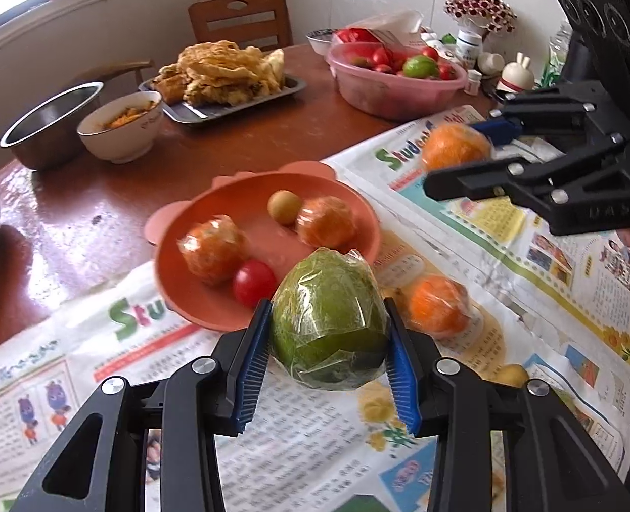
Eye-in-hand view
camera range to the point at (396,241) (millimetres) = 239
the point at (192,14)-the point at (320,218) closer to camera = point at (320,218)
straight-line distance the point at (242,133) to the point at (386,341) (millimetres) = 328
the point at (491,403) camera distance (millimetres) = 63
the point at (242,133) distance from viewpoint (millimetres) = 350
farthest of the point at (276,275) and the point at (386,341) = point at (276,275)
